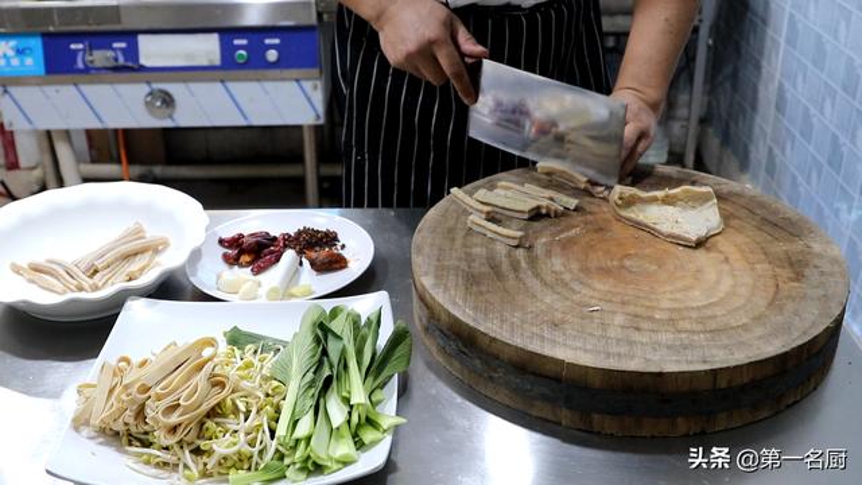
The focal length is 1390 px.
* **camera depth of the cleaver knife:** 156 centimeters
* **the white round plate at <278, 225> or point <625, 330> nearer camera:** point <625, 330>
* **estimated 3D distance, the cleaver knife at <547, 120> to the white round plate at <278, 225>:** 34 centimeters
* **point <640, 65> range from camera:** 168 centimeters
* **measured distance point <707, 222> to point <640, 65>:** 29 centimeters
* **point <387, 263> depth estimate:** 157 centimeters
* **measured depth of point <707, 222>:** 147 centimeters
